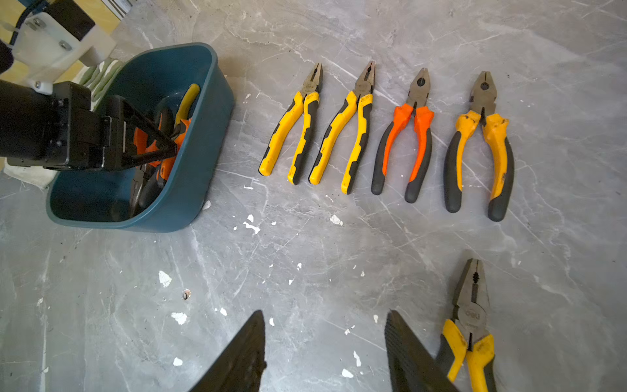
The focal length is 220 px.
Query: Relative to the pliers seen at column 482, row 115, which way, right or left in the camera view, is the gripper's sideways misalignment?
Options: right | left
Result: left
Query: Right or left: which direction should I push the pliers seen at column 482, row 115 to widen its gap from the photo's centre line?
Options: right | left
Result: right
